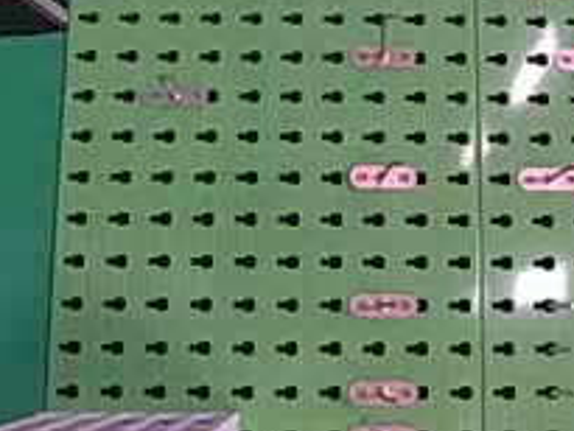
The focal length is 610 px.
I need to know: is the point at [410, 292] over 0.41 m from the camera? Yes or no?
yes
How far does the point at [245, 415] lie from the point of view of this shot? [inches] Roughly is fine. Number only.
27
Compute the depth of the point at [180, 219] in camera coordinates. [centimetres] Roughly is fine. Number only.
73
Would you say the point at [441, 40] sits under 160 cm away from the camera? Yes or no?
yes
